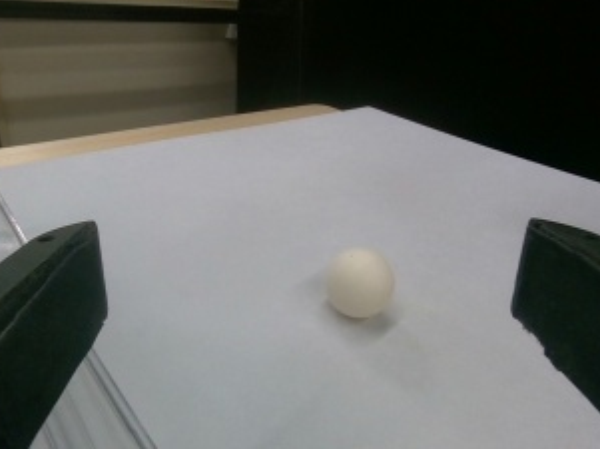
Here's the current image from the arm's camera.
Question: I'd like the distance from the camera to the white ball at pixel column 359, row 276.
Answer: 23.5 cm

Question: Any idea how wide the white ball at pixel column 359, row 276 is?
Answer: 3.6 cm

